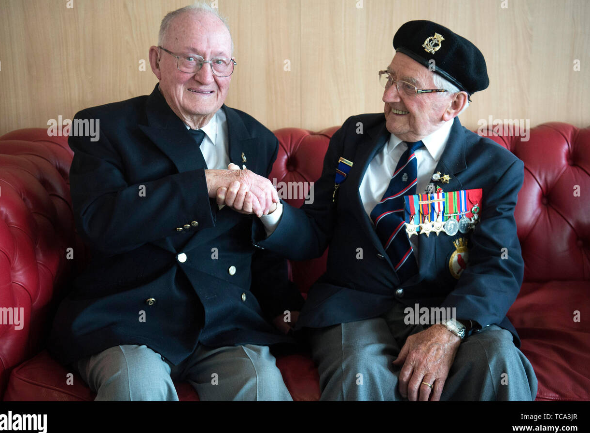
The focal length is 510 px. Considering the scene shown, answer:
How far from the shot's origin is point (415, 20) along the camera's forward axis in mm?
1616

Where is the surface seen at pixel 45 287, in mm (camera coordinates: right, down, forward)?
(-768, 220, 1571)

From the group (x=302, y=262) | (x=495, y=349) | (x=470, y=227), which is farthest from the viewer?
(x=302, y=262)

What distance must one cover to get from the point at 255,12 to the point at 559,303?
5.56ft

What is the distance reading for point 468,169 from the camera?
1.60 metres

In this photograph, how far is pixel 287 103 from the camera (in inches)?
91.6

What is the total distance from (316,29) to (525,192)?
111 centimetres

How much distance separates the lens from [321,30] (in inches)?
88.8

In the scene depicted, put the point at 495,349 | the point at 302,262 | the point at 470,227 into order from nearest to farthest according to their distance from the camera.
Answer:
the point at 495,349 < the point at 470,227 < the point at 302,262

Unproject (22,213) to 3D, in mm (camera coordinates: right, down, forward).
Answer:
(-815, -9, 1524)

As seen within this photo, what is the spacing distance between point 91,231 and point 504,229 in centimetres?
121

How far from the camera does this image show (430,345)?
139cm

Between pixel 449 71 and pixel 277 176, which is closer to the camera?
pixel 449 71

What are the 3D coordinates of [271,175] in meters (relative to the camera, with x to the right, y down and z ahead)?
(-0.10, -0.17, 2.12)

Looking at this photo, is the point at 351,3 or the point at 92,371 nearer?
the point at 92,371

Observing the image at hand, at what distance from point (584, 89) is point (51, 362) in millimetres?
2379

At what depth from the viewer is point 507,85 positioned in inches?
90.6

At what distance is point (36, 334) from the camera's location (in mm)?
1550

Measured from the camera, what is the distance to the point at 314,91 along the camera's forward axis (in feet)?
7.58

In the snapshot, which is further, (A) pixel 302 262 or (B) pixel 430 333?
(A) pixel 302 262

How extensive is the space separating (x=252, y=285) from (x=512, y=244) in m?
0.87

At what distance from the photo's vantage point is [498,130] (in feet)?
7.03
